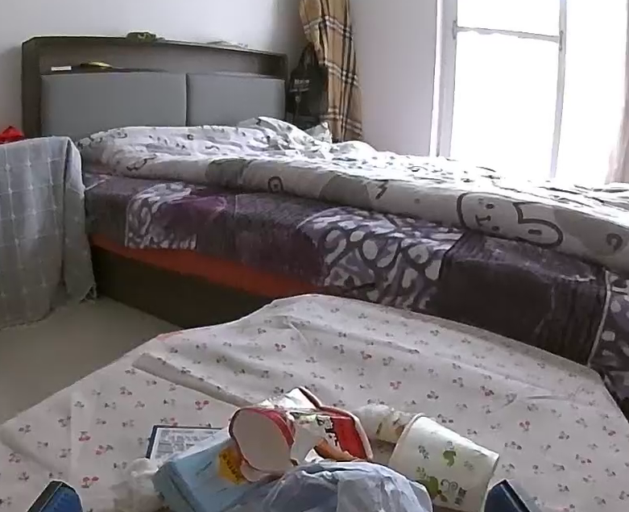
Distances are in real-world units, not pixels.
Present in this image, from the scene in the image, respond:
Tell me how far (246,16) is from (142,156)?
1337 mm

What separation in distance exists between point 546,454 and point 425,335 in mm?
258

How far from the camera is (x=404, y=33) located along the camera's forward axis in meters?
2.807

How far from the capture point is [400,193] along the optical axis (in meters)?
1.004

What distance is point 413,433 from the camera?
1.236 feet

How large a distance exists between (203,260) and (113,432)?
693 mm

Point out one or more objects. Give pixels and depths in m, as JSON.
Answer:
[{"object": "paper cup", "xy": [443, 459], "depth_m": 0.352}, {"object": "bed", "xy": [407, 234], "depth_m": 0.878}, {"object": "light blue box", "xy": [197, 472], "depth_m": 0.315}, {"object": "cherry-print table", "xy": [487, 387], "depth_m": 0.532}, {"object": "red cup", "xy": [286, 431], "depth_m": 0.325}]

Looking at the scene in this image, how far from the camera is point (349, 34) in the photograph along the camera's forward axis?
115.21 inches

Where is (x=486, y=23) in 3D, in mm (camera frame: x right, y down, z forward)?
(1009, -1407, 2596)

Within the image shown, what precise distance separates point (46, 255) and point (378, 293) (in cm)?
101.1

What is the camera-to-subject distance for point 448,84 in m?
2.780

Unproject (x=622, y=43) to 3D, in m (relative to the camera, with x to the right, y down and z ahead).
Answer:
(1.653, -1.233, 2.147)

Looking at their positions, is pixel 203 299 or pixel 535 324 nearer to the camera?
pixel 535 324

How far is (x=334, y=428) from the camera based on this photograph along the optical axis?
35.9 cm

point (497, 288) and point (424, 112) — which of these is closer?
point (497, 288)

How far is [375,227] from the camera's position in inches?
35.67

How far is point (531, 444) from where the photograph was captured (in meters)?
0.441

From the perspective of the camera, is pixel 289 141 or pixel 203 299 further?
pixel 289 141
